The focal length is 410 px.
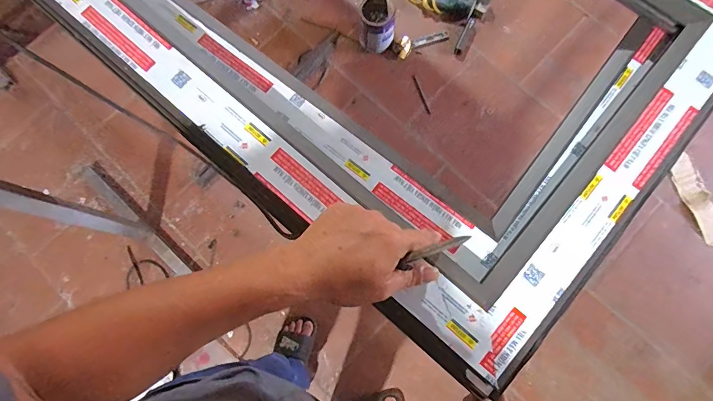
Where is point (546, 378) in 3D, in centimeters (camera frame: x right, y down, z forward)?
(59.2, 55.4, 127.4)

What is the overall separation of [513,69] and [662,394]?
1144 mm

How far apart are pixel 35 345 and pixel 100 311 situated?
0.046 meters

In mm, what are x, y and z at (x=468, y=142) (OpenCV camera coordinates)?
(388, -200, 1423)

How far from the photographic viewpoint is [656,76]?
471mm

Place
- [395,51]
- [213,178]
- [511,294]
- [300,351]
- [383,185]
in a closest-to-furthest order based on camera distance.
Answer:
[511,294], [383,185], [300,351], [213,178], [395,51]

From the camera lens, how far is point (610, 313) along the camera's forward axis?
1.265 m

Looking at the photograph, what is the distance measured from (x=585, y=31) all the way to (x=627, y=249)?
804 millimetres

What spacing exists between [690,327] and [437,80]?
3.655 feet

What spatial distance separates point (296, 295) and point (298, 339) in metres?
0.968

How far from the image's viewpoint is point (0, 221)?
1.297m

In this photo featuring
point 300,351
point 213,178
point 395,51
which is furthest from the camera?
point 395,51

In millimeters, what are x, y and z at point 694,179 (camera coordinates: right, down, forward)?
(1139, -70, 1381)

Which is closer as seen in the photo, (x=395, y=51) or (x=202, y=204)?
(x=202, y=204)

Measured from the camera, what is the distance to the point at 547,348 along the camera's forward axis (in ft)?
4.232

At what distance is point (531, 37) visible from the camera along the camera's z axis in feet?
5.014

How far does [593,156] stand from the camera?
17.74 inches

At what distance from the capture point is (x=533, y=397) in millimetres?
1266

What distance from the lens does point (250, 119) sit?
463 millimetres

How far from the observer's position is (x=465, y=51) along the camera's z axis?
1.514 m

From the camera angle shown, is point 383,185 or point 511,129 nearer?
point 383,185

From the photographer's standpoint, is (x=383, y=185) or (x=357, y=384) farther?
(x=357, y=384)

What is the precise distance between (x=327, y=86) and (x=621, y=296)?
1.207 meters
